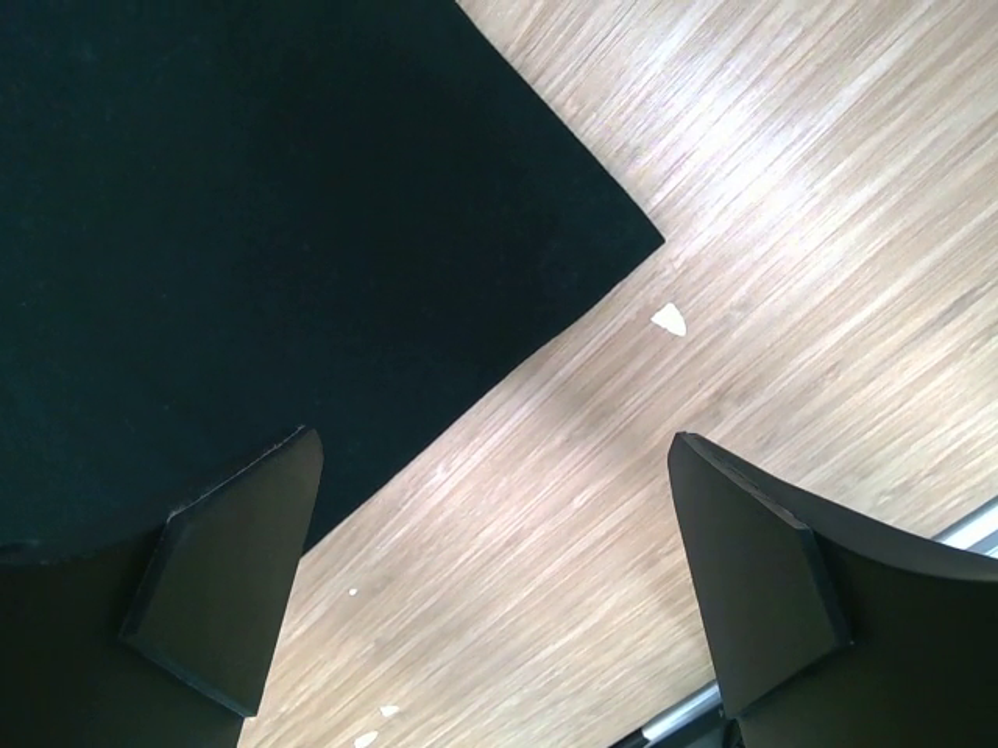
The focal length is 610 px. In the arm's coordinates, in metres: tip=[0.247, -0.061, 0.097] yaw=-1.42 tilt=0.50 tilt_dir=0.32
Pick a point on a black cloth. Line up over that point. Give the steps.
Black cloth: pixel (286, 214)
Going straight down, the gripper lands at: (514, 336)
Error right in the image ≈ -0.082 m
Error up in the image ≈ 0.044 m
Image right, in the arm's axes = (cos(yaw), sin(yaw)) = (cos(-1.42), sin(-1.42)) = (0.150, -0.989)
Image up, in the arm's axes = (-sin(yaw), cos(yaw)) = (0.989, 0.150)
Move = error right × image right + error up × image up = -0.082 × (0.150, -0.989) + 0.044 × (0.989, 0.150) = (0.031, 0.088) m
Goal = tip + move = (0.247, -0.061) + (0.031, 0.088) = (0.278, 0.027) m
Distance to move = √(0.031² + 0.088²) = 0.093 m
Already lined up (within 0.02 m)? 0.093 ≥ 0.02, so no
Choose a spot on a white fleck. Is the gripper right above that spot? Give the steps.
White fleck: pixel (666, 318)
Going straight down, the gripper lands at: (514, 336)
Error right in the image ≈ 0.055 m
Error up in the image ≈ 0.009 m
Image right, in the arm's axes = (cos(yaw), sin(yaw)) = (cos(-1.42), sin(-1.42)) = (0.150, -0.989)
Image up, in the arm's axes = (-sin(yaw), cos(yaw)) = (0.989, 0.150)
Move = error right × image right + error up × image up = 0.055 × (0.150, -0.989) + 0.009 × (0.989, 0.150) = (0.017, -0.053) m
Goal = tip + move = (0.247, -0.061) + (0.017, -0.053) = (0.264, -0.114) m
Distance to move = √(0.017² + (-0.053)²) = 0.056 m
Lined up (within 0.02 m)? 0.056 ≥ 0.02, so no
